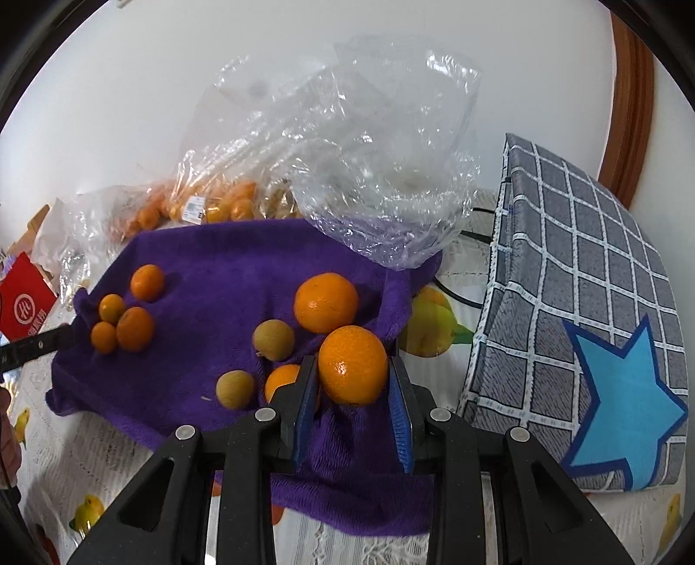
> Which way along the image's horizontal axis does the purple towel at <233, 277> need to go to meet the orange at <353, 361>? Reply with left or right.
right
> To get the orange at <353, 361> over to the small yellow-green fruit at <235, 387>, would it have to go right or left in the image?
left
> Answer up or down. In the frame, which way is the purple towel at <233, 277> from the small yellow-green fruit at <235, 387>?
up
> Given a maximum jaw aperture of 0.04 m, is the orange at <353, 361> too wide to be grasped between the jaws? Reply YES or NO.
NO
> With the camera as the reference point, is the purple towel at <233, 277> closer or farther than the orange at <353, 361>?
farther
> With the camera as the reference point, is the small yellow-green fruit at <235, 387> farther or closer than the purple towel at <233, 277>?
closer
